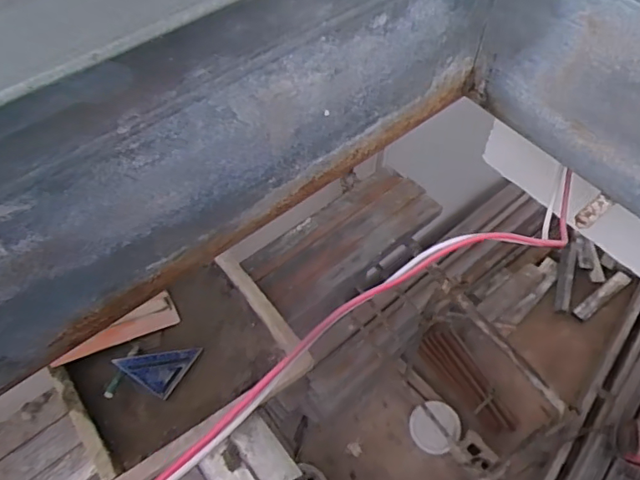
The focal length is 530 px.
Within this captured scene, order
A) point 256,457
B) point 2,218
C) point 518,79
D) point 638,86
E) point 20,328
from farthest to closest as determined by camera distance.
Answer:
point 256,457
point 518,79
point 638,86
point 20,328
point 2,218

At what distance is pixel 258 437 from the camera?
1523 mm

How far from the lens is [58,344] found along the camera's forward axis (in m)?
0.26

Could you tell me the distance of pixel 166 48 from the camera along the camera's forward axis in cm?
18.8

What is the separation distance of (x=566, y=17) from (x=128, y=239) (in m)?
0.25

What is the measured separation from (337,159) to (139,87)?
0.15 meters

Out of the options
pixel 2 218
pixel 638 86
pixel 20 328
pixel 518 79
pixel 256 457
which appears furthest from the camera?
pixel 256 457

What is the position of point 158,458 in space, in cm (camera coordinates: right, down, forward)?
(-42.1, 56.9, 138.8)

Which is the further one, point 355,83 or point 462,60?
point 462,60

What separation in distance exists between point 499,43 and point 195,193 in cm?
21.4

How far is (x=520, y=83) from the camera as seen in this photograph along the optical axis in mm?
333

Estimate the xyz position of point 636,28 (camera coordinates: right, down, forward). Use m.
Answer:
(0.154, -0.103, 0.260)

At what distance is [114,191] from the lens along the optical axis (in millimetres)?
217

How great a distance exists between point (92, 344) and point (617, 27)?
4.871 ft

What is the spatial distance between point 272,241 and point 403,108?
1.69m

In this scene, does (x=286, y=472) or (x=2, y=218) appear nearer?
(x=2, y=218)

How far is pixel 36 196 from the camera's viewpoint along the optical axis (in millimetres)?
196

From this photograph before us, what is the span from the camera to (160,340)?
168.0cm

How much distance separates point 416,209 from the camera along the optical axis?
2.10 meters

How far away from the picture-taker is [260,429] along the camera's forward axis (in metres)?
1.53

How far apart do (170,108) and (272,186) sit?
9.3 centimetres

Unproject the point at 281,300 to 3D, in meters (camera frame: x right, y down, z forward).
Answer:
(-0.138, 0.214, 1.899)
